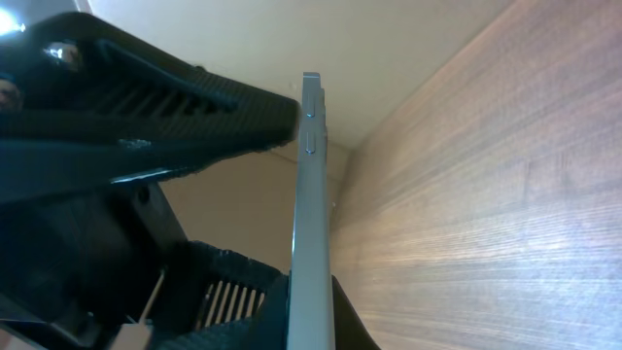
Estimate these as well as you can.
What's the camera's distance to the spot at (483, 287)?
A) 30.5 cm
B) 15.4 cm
A
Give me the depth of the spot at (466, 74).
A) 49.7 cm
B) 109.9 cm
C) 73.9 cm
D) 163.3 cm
A
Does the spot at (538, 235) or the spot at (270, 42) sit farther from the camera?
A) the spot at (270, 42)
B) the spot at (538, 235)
A
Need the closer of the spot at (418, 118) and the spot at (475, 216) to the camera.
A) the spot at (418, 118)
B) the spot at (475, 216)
B
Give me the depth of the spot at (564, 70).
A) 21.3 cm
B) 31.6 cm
B
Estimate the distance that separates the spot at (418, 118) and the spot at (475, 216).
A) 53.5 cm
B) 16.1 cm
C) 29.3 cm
C
